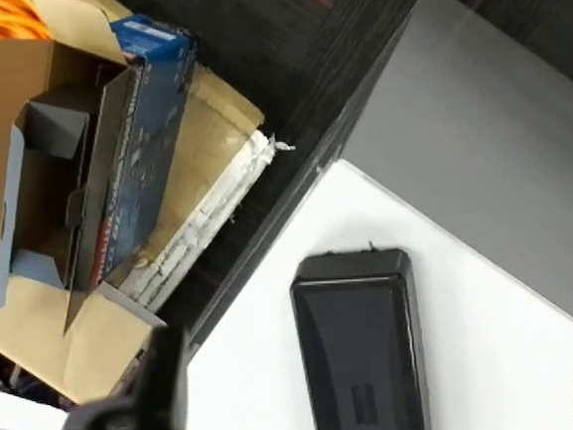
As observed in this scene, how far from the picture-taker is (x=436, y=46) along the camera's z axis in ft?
2.37

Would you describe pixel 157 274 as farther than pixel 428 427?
Yes

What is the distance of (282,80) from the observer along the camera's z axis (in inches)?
50.36

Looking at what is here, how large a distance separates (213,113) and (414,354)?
3.257 ft

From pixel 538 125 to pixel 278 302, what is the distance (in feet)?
1.36

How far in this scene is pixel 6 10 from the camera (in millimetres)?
1097

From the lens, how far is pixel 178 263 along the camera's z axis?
4.486 feet

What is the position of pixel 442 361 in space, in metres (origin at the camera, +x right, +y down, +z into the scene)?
(0.069, 0.066, 0.327)

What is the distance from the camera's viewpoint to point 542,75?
1016 mm

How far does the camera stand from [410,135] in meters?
0.39

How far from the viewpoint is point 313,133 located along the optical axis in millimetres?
1303

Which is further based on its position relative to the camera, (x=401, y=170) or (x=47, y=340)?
(x=47, y=340)

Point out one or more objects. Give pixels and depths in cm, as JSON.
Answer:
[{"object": "black duster", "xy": [362, 378], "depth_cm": 31.1}, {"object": "white table", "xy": [497, 378], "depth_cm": 32.4}]

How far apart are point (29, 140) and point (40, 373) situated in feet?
1.33

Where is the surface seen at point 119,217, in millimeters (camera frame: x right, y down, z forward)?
(-254, 5, 1100)

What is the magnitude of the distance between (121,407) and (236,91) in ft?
3.89

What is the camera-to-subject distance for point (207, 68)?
1.28 m

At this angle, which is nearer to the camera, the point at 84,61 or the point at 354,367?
the point at 354,367
